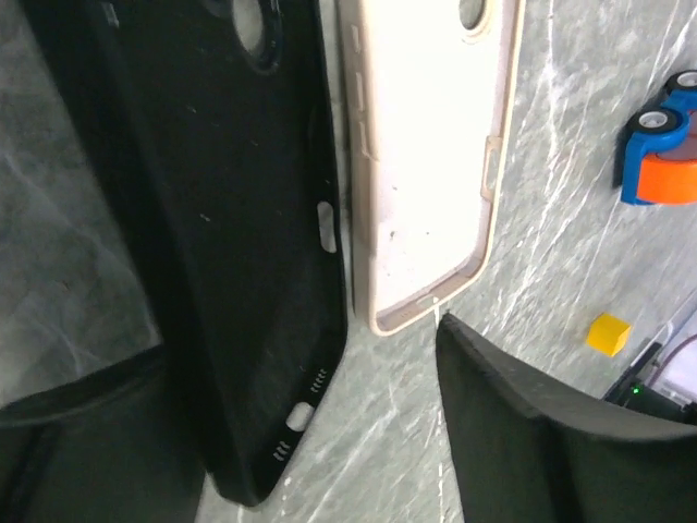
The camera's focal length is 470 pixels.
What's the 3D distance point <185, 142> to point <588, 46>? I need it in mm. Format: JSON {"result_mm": 214}
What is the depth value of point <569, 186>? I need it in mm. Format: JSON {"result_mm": 276}
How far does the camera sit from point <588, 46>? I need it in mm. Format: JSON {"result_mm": 226}
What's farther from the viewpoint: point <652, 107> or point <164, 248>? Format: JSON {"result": "point <652, 107>"}
